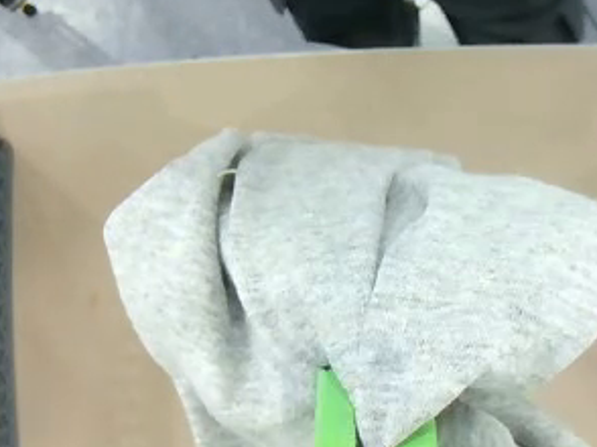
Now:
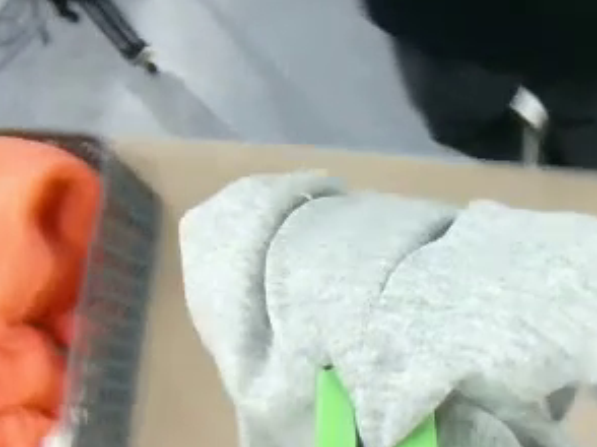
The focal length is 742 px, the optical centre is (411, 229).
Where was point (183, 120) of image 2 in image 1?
[68, 58]
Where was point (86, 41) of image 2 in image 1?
out of view
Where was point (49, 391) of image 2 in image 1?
out of view
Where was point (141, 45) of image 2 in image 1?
out of view
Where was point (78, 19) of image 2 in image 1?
out of view
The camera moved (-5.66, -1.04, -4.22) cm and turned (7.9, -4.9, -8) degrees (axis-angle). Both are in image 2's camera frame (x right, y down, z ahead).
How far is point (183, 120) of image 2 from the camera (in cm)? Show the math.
Match in image 1: (68, 58)
Lens distortion: too large to triangulate
Depth by eye ~ 161.9 cm
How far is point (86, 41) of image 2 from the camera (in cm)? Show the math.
Match in image 1: out of view, so can't triangulate
Depth by eye ~ 170.2 cm
